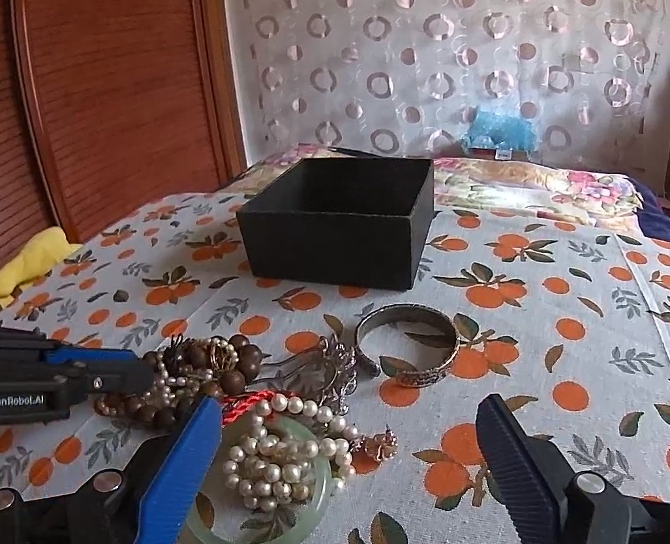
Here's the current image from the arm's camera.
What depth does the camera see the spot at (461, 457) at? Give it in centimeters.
16 cm
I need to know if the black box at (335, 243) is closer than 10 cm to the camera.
nope
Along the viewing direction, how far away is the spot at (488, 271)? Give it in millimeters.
286 mm
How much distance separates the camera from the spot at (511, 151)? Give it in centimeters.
172 cm
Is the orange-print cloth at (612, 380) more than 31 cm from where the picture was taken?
nope
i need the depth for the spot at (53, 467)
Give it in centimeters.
17 cm
